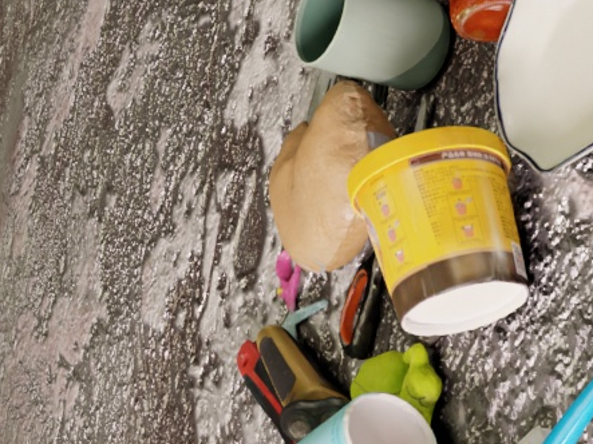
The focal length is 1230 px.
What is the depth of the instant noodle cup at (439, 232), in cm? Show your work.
Edge pixels: (415, 131), (481, 327)
Physical span ≈ 14.6 cm
Apparent span = √((481 - 415)² + (327 - 131)²) = 207 px
Depth = focal length × physical span / apparent span = 1230 × 14.6 / 207 = 86.8 cm
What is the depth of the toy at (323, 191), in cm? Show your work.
Edge pixels: (354, 81), (304, 269)
Physical span ≈ 16.5 cm
Apparent span = √((354 - 304)² + (269 - 81)²) = 195 px
Depth = focal length × physical span / apparent span = 1230 × 16.5 / 195 = 104.1 cm
